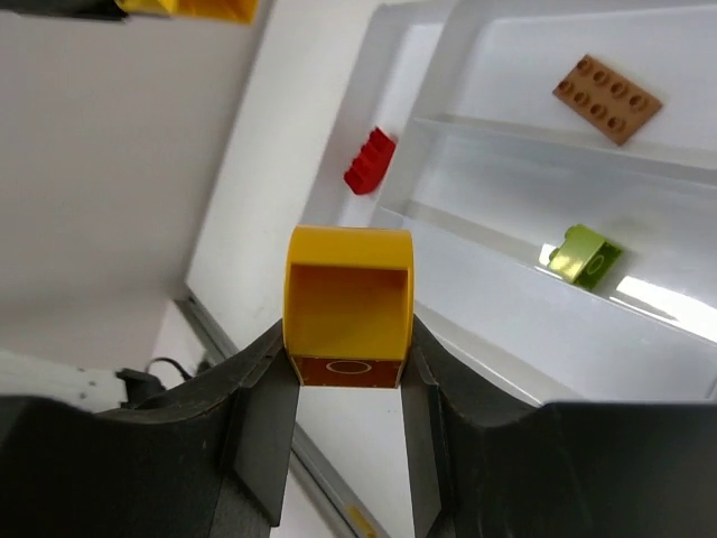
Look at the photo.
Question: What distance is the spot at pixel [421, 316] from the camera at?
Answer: Its depth is about 36.9 centimeters.

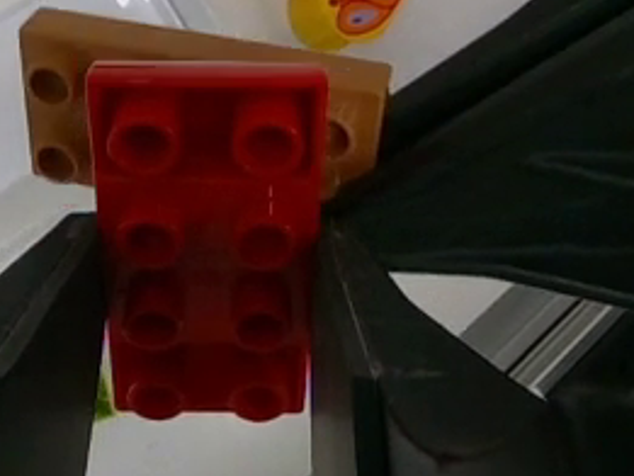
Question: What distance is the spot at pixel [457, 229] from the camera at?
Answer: Its depth is about 16.6 centimeters.

